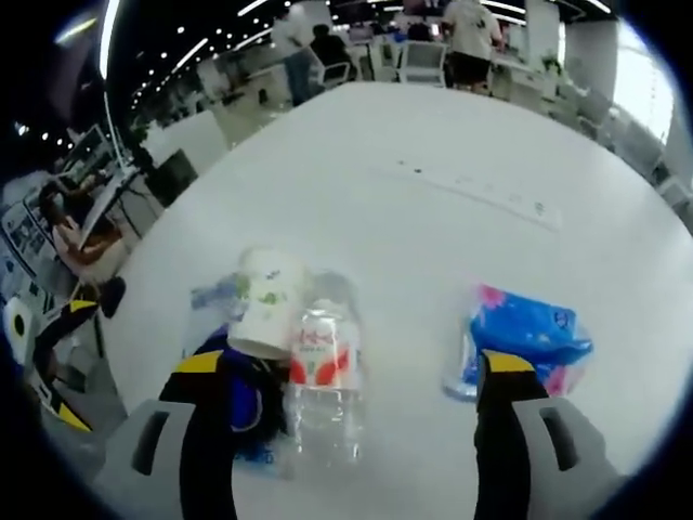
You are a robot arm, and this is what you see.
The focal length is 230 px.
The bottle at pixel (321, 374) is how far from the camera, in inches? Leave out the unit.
5.3
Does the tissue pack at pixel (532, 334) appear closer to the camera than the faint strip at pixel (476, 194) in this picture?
yes
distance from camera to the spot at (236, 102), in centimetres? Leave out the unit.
385.0
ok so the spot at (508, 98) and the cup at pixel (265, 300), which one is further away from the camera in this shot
spot at (508, 98)
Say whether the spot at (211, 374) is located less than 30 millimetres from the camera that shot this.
no
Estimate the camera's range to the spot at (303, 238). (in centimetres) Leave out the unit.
27.9
